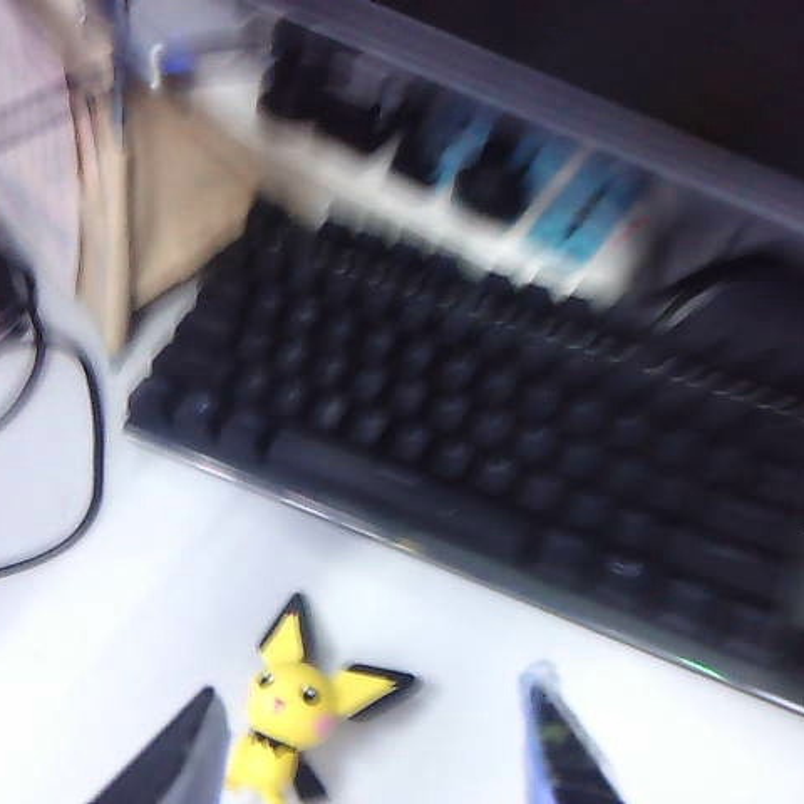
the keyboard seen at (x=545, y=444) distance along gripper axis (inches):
7.8
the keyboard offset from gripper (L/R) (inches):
1.8 to the right
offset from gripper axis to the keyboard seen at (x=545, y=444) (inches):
1.8 to the right, then 3.9 down
